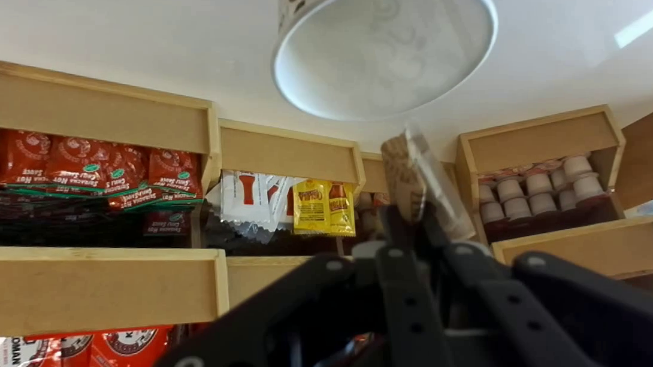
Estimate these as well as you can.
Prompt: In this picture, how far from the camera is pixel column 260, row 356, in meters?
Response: About 0.090 m

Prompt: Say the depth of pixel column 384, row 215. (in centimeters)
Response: About 15.9 cm

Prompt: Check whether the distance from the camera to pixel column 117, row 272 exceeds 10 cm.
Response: Yes

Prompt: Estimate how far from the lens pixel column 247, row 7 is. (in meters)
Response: About 0.287 m

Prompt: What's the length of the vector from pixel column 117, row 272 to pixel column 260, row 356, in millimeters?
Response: About 240 mm

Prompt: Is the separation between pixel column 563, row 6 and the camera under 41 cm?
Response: Yes

